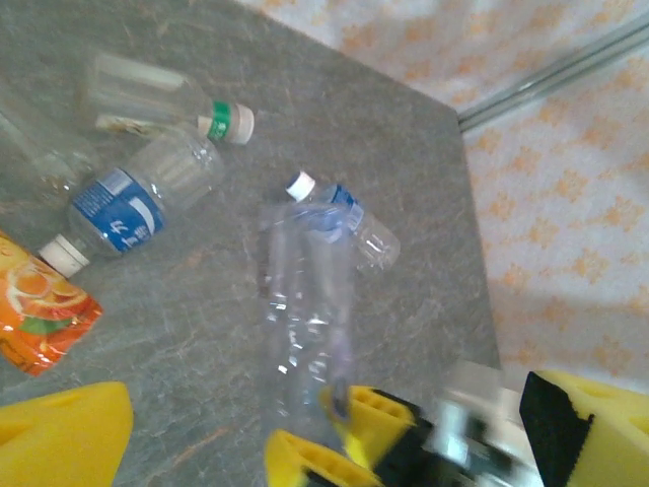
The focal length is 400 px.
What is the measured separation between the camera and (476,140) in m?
0.839

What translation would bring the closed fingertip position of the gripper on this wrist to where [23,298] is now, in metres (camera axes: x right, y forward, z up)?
(-0.196, 0.166, -0.001)

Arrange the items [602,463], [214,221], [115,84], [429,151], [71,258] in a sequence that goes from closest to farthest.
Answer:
[602,463] < [71,258] < [115,84] < [214,221] < [429,151]

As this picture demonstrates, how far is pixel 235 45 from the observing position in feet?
1.628

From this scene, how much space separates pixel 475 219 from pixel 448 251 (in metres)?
0.127

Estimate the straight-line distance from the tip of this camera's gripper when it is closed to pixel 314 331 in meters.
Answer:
0.146

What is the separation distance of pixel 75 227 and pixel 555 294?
717 mm

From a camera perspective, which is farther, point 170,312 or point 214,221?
point 214,221

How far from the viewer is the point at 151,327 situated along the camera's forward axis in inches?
14.25

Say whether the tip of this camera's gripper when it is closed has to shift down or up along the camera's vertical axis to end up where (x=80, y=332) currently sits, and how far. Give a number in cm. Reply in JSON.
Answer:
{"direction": "down", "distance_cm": 2.7}

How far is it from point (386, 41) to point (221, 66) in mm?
281

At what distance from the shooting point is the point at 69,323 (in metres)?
0.274

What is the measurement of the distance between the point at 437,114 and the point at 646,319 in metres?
0.480

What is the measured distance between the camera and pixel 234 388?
398mm

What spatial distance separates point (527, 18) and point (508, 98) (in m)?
0.186

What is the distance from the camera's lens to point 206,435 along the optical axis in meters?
0.370

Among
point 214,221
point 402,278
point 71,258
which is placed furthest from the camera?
point 402,278

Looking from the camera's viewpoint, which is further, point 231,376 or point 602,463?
point 231,376

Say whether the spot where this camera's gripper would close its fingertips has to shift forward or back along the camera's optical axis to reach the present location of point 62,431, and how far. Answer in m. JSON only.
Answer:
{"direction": "back", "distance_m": 0.020}

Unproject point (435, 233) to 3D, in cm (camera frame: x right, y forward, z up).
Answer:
(19.6, 67.3, 1.8)

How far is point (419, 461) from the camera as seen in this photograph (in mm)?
236

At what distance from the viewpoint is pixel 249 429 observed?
15.66 inches

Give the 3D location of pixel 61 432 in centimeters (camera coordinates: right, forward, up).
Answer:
(-4.8, 7.3, -3.5)

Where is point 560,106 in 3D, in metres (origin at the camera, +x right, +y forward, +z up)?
(0.432, 0.708, 0.248)

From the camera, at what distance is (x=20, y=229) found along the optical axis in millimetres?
317

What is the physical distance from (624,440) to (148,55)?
0.484m
